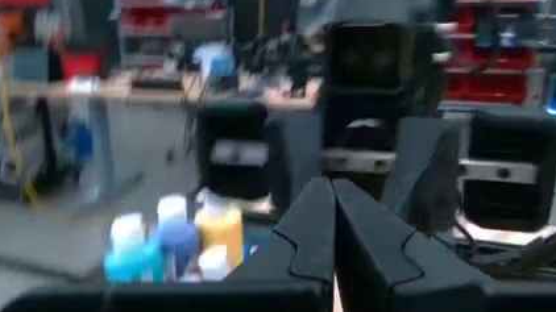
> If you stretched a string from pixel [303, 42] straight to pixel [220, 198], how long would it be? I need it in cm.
Approximately 217.6cm.
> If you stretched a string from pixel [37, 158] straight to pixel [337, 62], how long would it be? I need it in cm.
Approximately 300.2cm.
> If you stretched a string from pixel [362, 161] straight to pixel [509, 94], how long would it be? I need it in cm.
Approximately 417.9cm.
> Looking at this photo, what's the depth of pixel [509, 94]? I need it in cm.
I'd estimate 379.9cm.
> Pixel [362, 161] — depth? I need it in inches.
About 8.7in from the camera.
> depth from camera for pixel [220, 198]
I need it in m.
About 0.253m from the camera.
